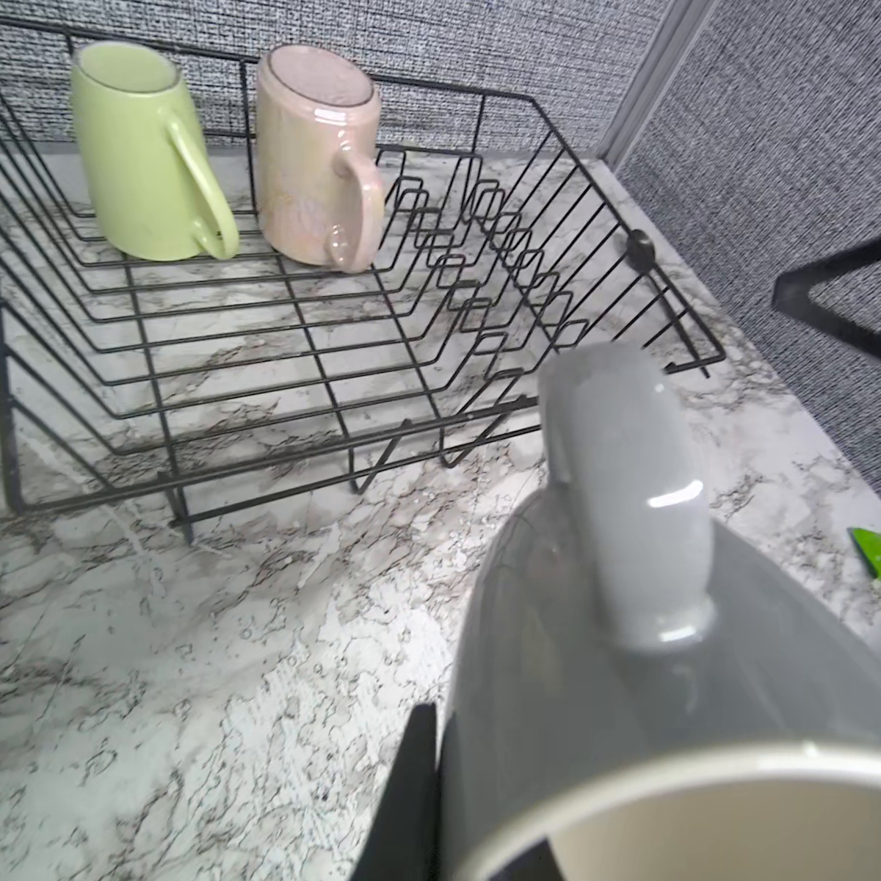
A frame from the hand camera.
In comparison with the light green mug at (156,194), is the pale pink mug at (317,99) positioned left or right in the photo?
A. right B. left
A
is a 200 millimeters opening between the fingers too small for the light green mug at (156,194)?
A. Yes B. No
B
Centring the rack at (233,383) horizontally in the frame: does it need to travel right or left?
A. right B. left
A
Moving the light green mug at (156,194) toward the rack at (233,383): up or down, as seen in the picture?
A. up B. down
B
